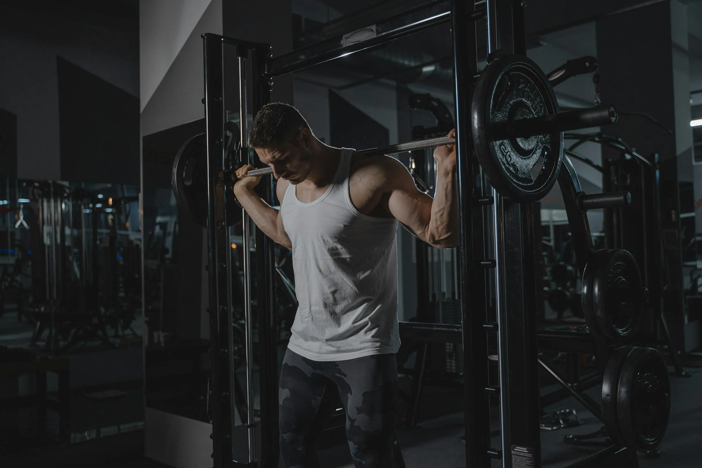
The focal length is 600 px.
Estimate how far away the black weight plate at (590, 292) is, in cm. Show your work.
Opposite edges: (598, 250), (595, 336)
Actual size ≈ 30.6 cm
Apparent size = √((598 − 595)² + (336 − 250)²) = 86 px
Depth = focal length × actual size / apparent size = 600 × 30.6 / 86 = 213.5 cm
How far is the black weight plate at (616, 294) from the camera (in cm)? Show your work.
Opposite edges: (619, 249), (619, 338)
Actual size ≈ 32.5 cm
Apparent size = 338 − 249 = 89 px
Depth = focal length × actual size / apparent size = 600 × 32.5 / 89 = 219.1 cm
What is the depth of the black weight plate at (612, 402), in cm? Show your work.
Opposite edges: (621, 347), (616, 444)
Actual size ≈ 33.1 cm
Apparent size = √((621 − 616)² + (444 − 347)²) = 97 px
Depth = focal length × actual size / apparent size = 600 × 33.1 / 97 = 204.7 cm
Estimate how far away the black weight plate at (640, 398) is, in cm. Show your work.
Opposite edges: (643, 347), (643, 450)
Actual size ≈ 35.8 cm
Apparent size = 450 − 347 = 103 px
Depth = focal length × actual size / apparent size = 600 × 35.8 / 103 = 208.5 cm
